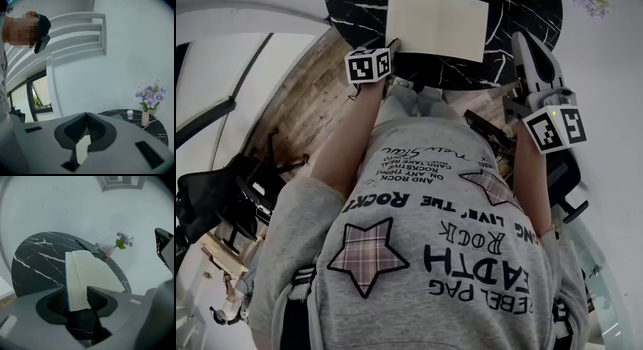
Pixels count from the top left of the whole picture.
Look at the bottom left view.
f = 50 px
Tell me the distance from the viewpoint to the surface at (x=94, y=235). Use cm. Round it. 69 cm
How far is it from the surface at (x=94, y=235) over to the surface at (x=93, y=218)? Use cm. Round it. 26 cm
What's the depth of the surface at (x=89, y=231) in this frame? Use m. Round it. 0.70 m
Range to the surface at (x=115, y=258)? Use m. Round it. 0.65 m
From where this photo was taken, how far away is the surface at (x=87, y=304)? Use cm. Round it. 11 cm
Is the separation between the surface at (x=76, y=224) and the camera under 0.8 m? yes
